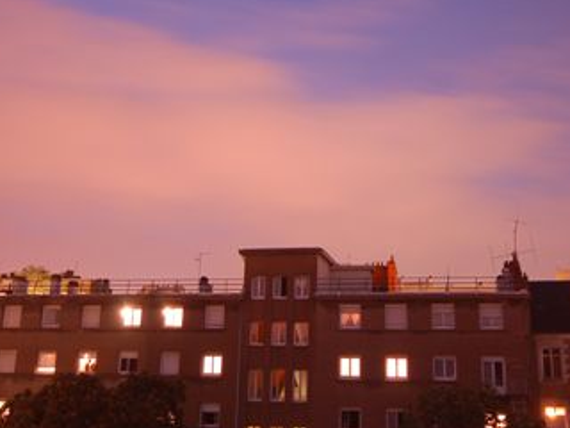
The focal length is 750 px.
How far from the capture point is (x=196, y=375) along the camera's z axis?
208 ft

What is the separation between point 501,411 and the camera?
4993 centimetres

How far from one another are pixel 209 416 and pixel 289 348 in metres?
8.46

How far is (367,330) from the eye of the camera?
60331 mm

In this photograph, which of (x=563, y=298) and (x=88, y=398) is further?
(x=563, y=298)

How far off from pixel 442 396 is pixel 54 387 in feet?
79.9

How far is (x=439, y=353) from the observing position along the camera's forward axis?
58.5 m

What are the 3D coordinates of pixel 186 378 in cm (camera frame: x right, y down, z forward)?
(-815, 1360, 6338)

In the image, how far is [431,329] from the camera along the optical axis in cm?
5921

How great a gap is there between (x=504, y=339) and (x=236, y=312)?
2203 cm

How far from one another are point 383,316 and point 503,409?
12635 mm

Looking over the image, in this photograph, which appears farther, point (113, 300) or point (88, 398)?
point (113, 300)

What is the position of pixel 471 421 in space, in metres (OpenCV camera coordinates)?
(10.96, 12.13, 44.27)

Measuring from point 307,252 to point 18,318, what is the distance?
2698cm

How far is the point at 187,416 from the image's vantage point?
62.1 metres

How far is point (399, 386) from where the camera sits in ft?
192

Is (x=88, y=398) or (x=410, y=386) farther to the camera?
(x=410, y=386)

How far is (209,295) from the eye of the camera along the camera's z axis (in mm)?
64883

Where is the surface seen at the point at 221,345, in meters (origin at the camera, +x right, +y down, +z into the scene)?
(-5.24, 10.90, 63.66)

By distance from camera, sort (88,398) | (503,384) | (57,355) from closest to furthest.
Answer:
(88,398), (503,384), (57,355)

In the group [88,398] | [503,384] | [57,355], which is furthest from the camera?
[57,355]

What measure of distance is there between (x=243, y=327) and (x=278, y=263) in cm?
610

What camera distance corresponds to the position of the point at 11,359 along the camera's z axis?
67.9 metres
